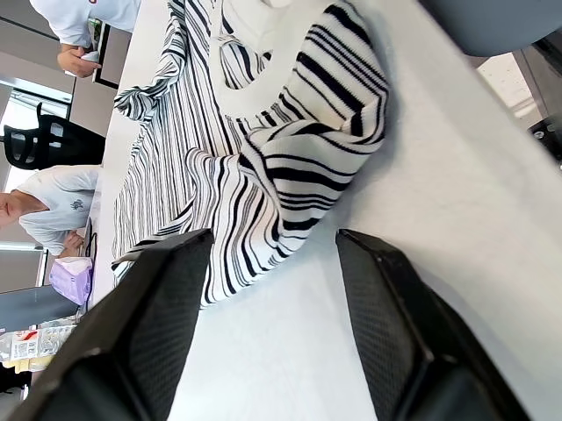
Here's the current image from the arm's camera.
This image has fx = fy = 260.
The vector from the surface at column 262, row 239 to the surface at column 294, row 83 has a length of 0.07 metres.
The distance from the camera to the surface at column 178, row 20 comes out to 0.27 metres.
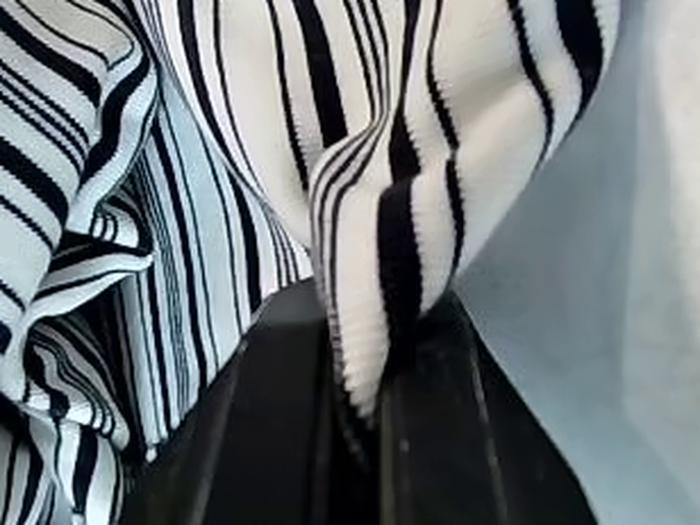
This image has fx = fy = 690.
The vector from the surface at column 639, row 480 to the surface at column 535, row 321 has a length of 0.02 metres.
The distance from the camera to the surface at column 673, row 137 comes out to 0.08 metres.
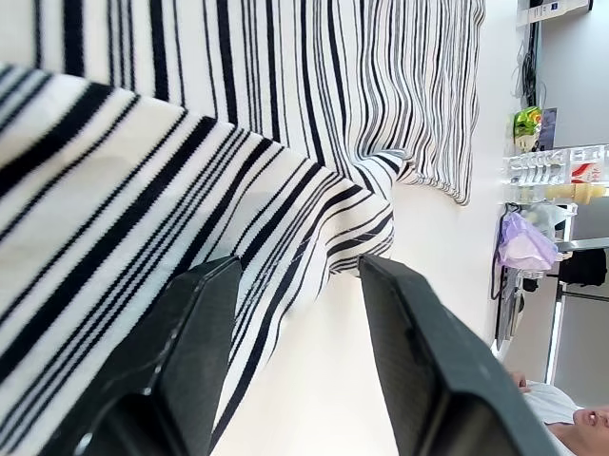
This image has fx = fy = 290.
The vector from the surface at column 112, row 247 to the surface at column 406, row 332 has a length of 0.07 metres.
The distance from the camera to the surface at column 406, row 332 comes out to 0.06 metres.
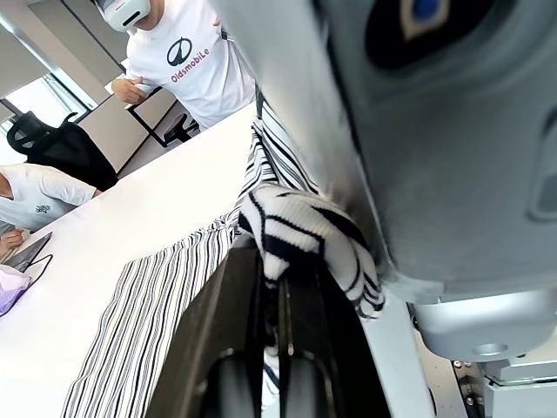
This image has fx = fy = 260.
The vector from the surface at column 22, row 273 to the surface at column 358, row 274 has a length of 0.90 metres.
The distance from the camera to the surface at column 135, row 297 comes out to 0.37 metres.
